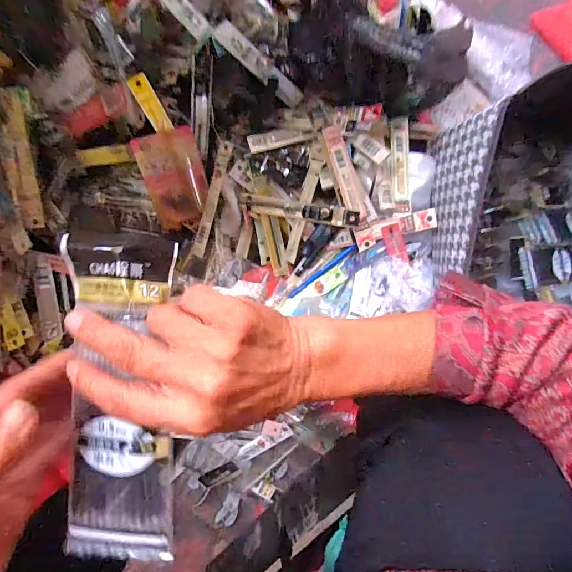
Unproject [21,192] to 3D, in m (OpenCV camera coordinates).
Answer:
(-0.367, -0.131, 0.519)

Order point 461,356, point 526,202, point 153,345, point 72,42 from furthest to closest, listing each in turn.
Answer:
1. point 526,202
2. point 72,42
3. point 461,356
4. point 153,345

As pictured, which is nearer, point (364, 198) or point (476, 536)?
point (476, 536)

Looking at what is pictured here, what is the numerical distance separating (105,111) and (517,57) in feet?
2.099

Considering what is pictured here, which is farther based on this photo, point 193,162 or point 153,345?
point 193,162

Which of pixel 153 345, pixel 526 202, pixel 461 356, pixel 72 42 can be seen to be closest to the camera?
pixel 153 345

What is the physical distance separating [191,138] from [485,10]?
0.536m

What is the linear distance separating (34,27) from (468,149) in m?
0.575

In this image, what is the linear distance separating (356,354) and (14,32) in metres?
0.604

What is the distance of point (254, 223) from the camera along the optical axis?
572mm

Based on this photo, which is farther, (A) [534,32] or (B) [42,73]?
(A) [534,32]

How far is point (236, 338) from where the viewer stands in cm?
19.0

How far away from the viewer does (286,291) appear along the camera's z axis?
57.1 centimetres

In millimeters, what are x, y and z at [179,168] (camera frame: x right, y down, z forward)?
(-158, -175, 556)

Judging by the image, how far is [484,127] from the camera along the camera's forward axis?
447 millimetres

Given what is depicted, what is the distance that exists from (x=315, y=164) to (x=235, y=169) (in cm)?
11.7

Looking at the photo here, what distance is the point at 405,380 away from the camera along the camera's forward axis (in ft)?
0.738

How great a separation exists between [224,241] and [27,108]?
31.9 centimetres

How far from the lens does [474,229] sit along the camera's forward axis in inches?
17.08

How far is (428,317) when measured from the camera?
0.231m

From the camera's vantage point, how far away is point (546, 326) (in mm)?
218

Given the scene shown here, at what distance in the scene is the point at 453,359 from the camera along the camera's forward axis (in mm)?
220

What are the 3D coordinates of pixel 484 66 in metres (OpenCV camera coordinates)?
(0.310, -0.344, 0.583)
